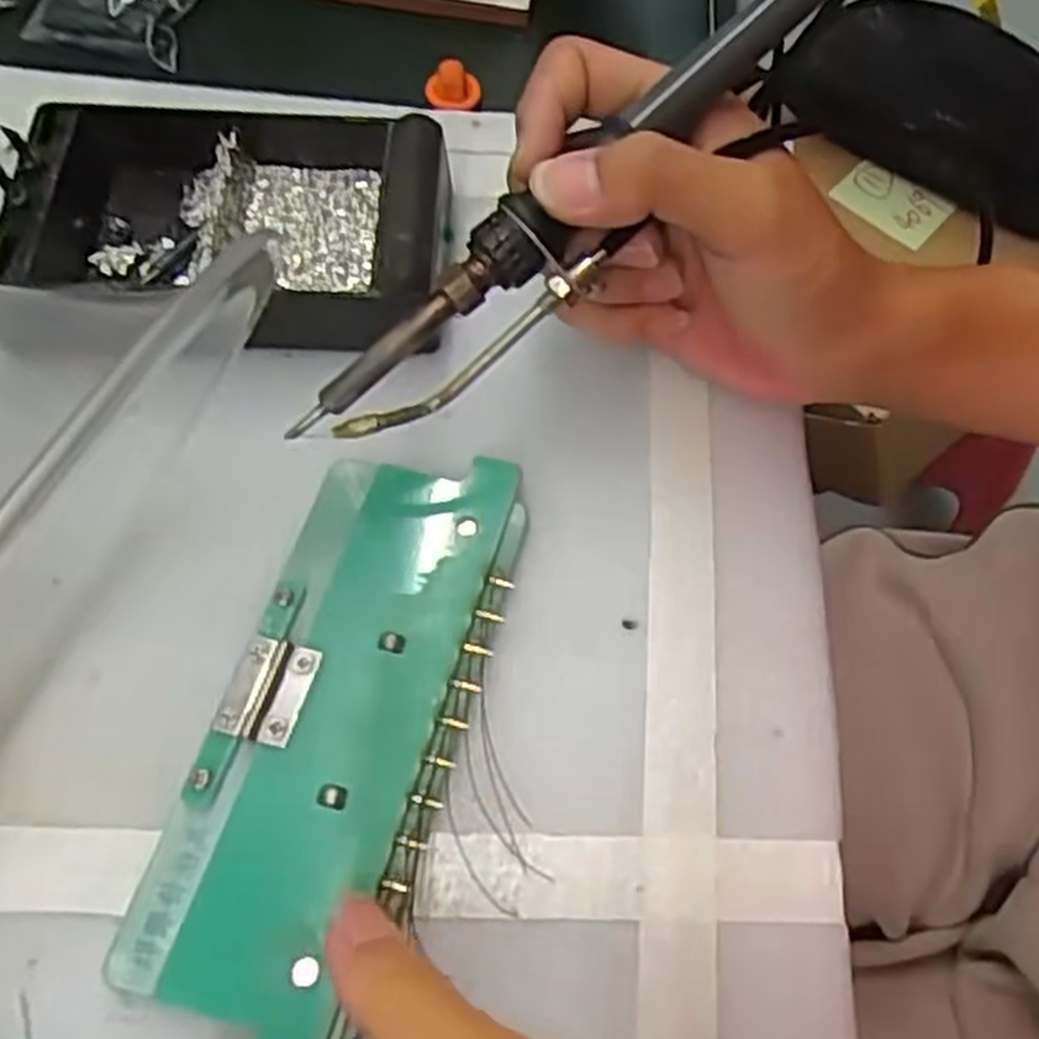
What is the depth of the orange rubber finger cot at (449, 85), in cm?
37.2
